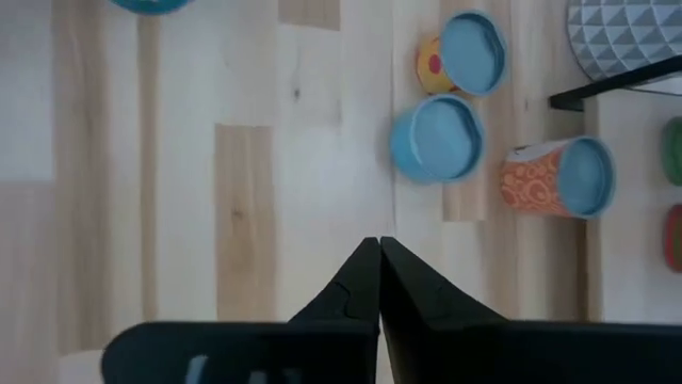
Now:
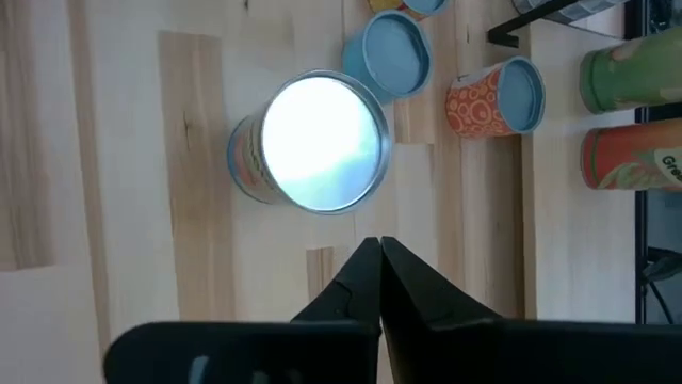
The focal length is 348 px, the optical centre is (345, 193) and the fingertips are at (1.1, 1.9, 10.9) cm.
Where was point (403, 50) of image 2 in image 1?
[454, 133]
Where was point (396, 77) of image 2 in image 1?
[445, 161]
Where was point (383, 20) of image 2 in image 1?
[433, 104]
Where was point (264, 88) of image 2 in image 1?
[311, 173]
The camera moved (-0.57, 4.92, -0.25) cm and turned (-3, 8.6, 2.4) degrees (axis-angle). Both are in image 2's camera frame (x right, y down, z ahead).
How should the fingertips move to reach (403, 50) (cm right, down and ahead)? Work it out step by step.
Same point in image 1: (454, 133)
Lens distortion: small
Without the rotation = (454, 133) rotated by (3, -8.6, -2.4) degrees = (397, 113)
Disparity in y = 113 − 50 = 63 px
Pixels from centre = 113 − 193 = -80 px
Depth = (focal length × move down − pixels from centre × move ahead) ÷ disparity = (348 × 4.92 − (-80) × (-0.25)) ÷ 63 = (1712.16 − 20) ÷ 63 = 1692.16 ÷ 63 = 26.9 cm
Right of the camera = (x − centre x) × depth ÷ focal length = (403 − 345) × 26.9 ÷ 348 = 4.5 cm
Down from the camera = (y − centre y) × depth ÷ focal length = (50 − 193) × 26.9 ÷ 348 = -11.1 cm
Offset = (right, down, depth) − fingertips = (4.5, -11.1, 26.9) − (1.1, 1.9, 10.9) = (3.4, -13.0, 16.0) cm
Is that point where the fingertips would close? no
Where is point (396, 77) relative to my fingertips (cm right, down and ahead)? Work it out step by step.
Same point in image 1: (445, 161)
Lens distortion: small
Without the rotation = (445, 161) rotated by (3, -8.6, -2.4) degrees = (389, 141)
Disparity in y = 141 − 77 = 64 px
Pixels from centre = 141 − 193 = -52 px
Depth = (focal length × move down − pixels from centre × move ahead) ÷ disparity = (348 × 4.92 − (-52) × (-0.25)) ÷ 64 = (1712.16 − 13) ÷ 64 = 1699.16 ÷ 64 = 26.5 cm
Right of the camera = (x − centre x) × depth ÷ focal length = (396 − 345) × 26.5 ÷ 348 = 3.9 cm
Down from the camera = (y − centre y) × depth ÷ focal length = (77 − 193) × 26.5 ÷ 348 = -8.8 cm
Offset = (right, down, depth) − fingertips = (3.9, -8.8, 26.5) − (1.1, 1.9, 10.9) = (2.8, -10.7, 15.6) cm
Is that point where the fingertips would close? no
